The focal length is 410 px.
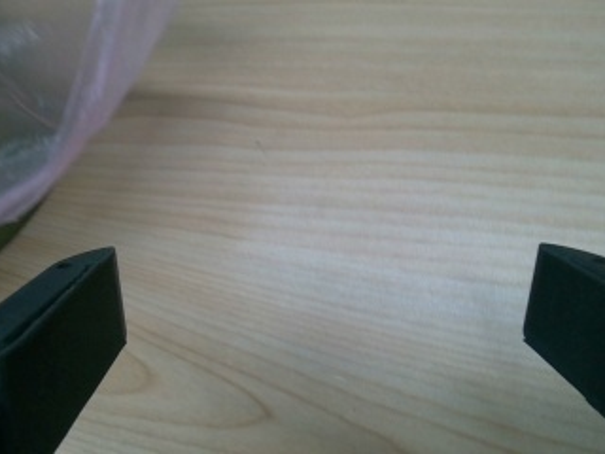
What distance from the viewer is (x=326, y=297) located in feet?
0.439

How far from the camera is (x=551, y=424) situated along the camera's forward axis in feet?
0.345

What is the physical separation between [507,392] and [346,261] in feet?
0.193

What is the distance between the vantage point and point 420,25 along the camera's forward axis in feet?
0.676

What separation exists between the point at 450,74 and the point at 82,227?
172mm

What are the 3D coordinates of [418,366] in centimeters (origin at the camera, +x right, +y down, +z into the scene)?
(3.3, 3.9, 11.8)

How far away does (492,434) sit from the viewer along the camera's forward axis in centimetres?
10.6

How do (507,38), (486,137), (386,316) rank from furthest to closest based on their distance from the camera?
(507,38), (486,137), (386,316)

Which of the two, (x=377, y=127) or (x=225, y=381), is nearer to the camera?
(x=225, y=381)

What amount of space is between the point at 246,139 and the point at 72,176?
8.4 cm

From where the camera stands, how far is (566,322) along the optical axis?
0.266ft

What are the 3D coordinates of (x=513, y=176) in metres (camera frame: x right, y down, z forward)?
(0.075, -0.018, 0.148)

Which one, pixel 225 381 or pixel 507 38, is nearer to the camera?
pixel 225 381

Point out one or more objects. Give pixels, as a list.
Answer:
- bag [0, 114]

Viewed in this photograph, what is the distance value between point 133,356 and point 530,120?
6.63 inches

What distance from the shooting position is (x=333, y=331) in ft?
0.418

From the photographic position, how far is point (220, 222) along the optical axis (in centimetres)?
15.8

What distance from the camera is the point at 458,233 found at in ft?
0.457
